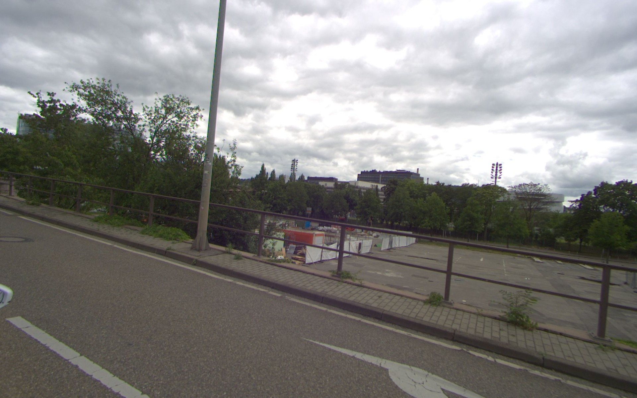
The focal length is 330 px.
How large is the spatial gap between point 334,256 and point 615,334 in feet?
79.1

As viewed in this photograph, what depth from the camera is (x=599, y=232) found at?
209 ft

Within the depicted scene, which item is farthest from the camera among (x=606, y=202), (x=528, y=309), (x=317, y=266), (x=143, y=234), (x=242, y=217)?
(x=606, y=202)

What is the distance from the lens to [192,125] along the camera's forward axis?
42.6 feet

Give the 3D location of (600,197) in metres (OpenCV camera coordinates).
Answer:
(65.41, -2.24, 76.28)

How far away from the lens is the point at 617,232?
5972 centimetres

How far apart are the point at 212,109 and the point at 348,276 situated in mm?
23308

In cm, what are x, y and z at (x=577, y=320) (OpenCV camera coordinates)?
(1723, 725, 2187)

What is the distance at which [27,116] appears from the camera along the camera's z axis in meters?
18.9

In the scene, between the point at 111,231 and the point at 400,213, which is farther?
the point at 400,213

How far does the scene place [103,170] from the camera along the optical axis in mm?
13746

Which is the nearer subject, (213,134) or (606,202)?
(213,134)

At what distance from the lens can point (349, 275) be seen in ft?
95.9

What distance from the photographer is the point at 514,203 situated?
69052 mm

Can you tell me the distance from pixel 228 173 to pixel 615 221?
78.1 m

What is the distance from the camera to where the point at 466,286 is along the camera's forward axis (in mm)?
29705

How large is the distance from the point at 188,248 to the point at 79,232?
12.3 feet

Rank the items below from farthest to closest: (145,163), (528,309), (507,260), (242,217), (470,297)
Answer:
(507,260)
(470,297)
(528,309)
(145,163)
(242,217)

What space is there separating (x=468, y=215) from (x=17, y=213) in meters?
75.1

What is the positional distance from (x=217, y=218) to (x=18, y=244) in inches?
182

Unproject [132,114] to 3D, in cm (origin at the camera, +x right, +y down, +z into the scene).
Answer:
(-702, -337, 1227)

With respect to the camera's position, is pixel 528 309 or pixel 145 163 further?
pixel 528 309

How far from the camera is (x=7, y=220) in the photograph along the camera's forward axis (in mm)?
9506
